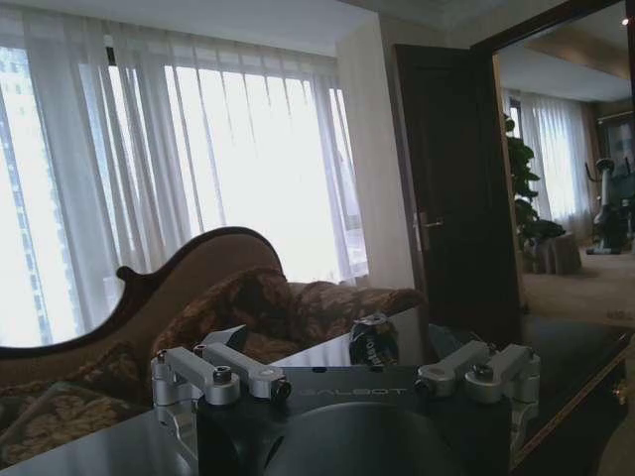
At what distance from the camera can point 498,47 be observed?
2528 mm

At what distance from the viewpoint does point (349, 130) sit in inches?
107.64

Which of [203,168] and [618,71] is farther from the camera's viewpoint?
[618,71]

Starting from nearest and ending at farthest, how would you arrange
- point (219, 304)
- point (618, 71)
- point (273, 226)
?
point (219, 304) < point (273, 226) < point (618, 71)

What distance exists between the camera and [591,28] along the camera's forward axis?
356.7cm

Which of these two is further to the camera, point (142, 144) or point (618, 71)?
point (618, 71)

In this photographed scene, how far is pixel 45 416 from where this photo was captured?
123.5 cm

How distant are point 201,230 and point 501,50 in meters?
2.301

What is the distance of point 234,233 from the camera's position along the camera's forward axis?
205.1 cm

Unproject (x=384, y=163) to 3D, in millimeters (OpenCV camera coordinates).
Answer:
(423, -512, 2519)

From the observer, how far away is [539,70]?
4059mm

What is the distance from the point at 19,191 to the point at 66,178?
22.5cm

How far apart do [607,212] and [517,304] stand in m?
2.879

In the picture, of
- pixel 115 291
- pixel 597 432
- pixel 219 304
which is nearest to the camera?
pixel 597 432

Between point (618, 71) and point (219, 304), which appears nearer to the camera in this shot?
point (219, 304)

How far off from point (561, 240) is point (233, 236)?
11.518 ft

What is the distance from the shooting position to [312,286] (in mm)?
1961

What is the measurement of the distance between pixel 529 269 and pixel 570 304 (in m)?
1.114

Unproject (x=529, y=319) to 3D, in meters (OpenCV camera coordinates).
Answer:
(0.452, 0.166, 0.832)

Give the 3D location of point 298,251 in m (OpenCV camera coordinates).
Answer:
(-0.159, 0.069, 3.032)

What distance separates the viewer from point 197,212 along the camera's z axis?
2570 millimetres

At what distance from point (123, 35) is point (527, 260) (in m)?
4.147

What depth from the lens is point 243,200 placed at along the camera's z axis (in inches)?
109.30
